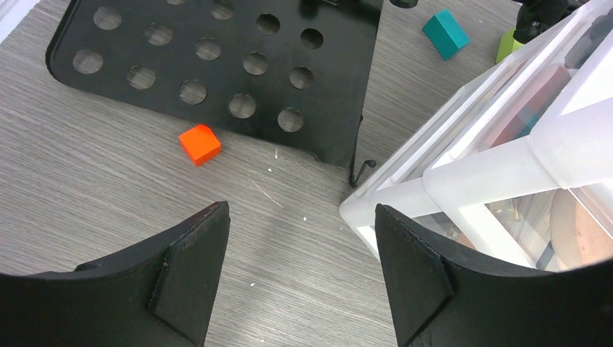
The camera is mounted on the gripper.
> To back the gripper away from the teal cube at (445,34) along the image's horizontal axis, should it move left or right?
left
> Please say whether the orange cube at (201,144) appears left or right of the teal cube at (445,34) in the photo.
left
> so is the black perforated plate at (318,45) more than 100 mm from the fingertips in a straight line or what? (yes/no)
yes
